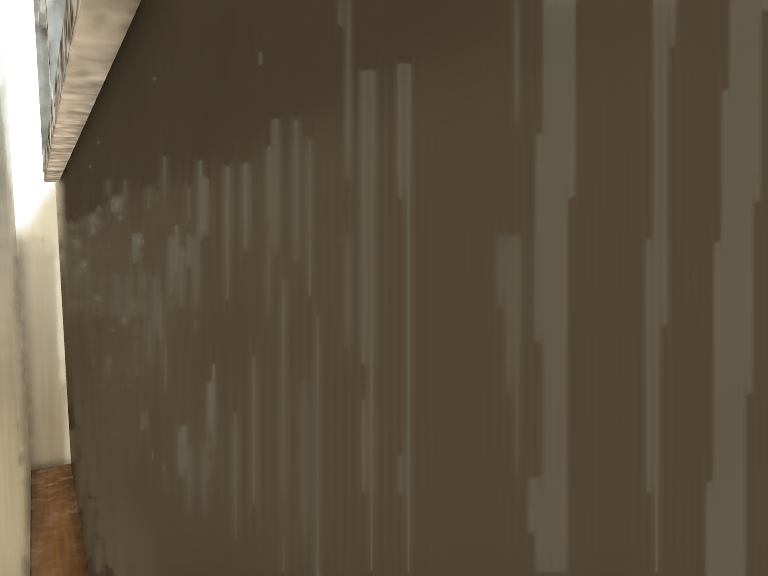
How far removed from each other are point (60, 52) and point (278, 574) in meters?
0.685

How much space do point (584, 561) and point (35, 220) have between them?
248.0 cm

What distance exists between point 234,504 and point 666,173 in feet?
0.887

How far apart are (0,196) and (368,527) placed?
1300mm

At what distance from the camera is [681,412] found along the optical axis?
3.43 inches

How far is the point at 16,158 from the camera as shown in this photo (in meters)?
2.161

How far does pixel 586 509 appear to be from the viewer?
0.104 metres

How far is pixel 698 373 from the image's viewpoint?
8.5 centimetres

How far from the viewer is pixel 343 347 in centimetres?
18.3

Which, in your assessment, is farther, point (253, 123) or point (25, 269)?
point (25, 269)

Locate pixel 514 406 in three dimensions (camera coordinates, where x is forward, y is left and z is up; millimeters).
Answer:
(118, -25, -23)

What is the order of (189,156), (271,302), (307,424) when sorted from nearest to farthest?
(307,424)
(271,302)
(189,156)

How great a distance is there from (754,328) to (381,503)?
0.377ft

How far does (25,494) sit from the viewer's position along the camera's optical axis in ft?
5.153

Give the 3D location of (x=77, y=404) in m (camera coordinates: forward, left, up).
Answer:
(1.610, 0.807, -0.307)

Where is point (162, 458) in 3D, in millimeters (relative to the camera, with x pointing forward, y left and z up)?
(478, 173, -133)

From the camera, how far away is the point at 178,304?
15.46 inches

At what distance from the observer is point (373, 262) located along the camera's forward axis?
16.4 cm

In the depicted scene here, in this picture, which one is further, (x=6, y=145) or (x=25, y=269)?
(x=25, y=269)

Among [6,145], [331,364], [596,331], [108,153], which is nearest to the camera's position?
[596,331]

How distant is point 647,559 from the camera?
93 mm

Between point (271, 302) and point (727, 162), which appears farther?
point (271, 302)

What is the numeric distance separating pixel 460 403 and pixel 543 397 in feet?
0.085
